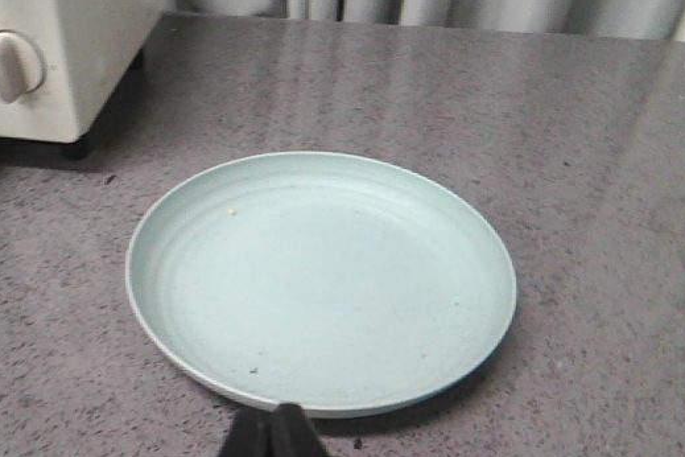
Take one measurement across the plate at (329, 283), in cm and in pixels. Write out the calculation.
Physical span ≈ 19.4 cm
Edge pixels: (127, 284), (515, 284)
Span in pixels = 515 - 127 = 388 px
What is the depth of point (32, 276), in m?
0.358
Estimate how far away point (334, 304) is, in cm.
34.4
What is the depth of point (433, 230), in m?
0.384
